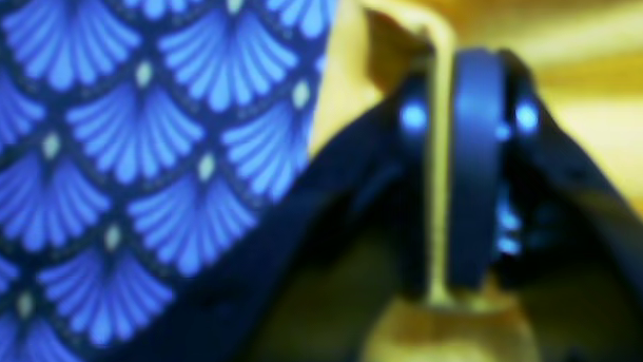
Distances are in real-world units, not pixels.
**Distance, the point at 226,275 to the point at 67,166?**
Around 99 millimetres.

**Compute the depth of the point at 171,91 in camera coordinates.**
Around 146 millimetres.

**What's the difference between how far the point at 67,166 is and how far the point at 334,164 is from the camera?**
Around 68 millimetres.

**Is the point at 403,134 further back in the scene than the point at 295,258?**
Yes.

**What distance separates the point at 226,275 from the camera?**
Around 71 millimetres.

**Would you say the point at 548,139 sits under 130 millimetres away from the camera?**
Yes.

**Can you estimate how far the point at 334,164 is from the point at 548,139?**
Around 34 millimetres.

